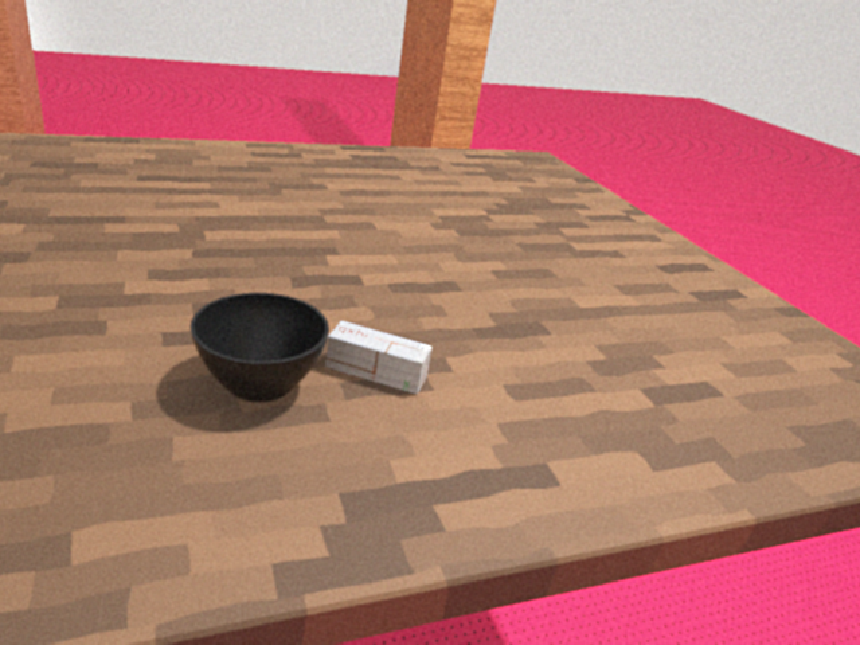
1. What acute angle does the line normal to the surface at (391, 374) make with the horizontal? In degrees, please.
0 degrees
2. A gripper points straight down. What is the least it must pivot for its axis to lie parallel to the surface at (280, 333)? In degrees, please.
28 degrees
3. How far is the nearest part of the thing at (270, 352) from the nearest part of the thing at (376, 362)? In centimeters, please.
1.0 cm
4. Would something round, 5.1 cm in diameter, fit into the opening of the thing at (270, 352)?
yes
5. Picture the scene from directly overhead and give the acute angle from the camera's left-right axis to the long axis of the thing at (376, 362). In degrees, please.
16 degrees
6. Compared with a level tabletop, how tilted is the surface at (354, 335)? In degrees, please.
2 degrees
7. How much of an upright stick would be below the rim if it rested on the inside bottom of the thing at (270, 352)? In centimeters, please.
4.1 cm
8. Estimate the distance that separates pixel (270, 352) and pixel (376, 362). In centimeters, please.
7.1 cm
